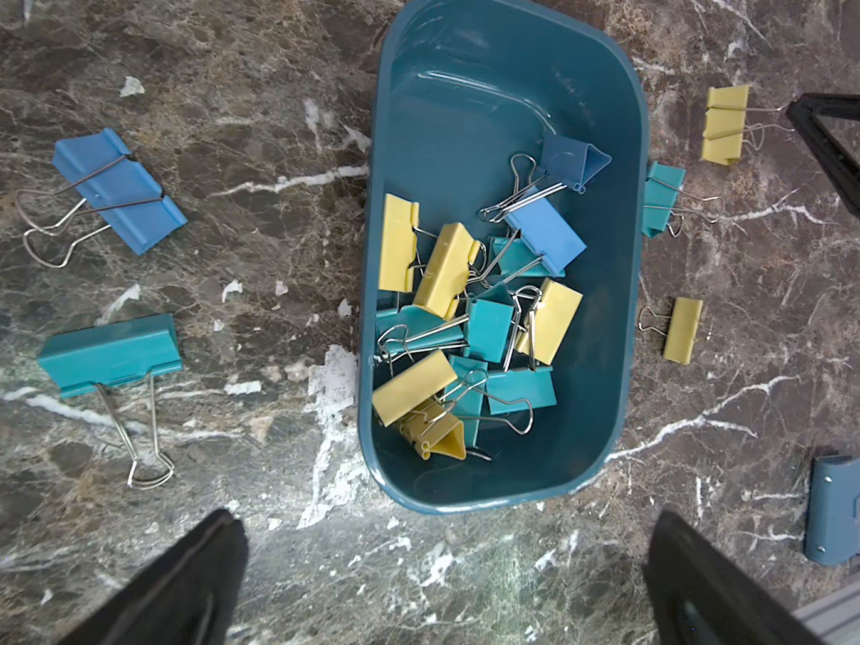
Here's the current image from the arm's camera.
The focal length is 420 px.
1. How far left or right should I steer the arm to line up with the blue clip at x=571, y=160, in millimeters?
81 millimeters right
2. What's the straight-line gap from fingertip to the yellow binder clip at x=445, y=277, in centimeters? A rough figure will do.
roughly 17 centimeters
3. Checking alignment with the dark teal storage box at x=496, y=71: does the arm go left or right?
right
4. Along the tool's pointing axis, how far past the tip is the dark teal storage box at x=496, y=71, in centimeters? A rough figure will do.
roughly 23 centimeters
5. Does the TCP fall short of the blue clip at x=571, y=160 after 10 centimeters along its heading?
yes
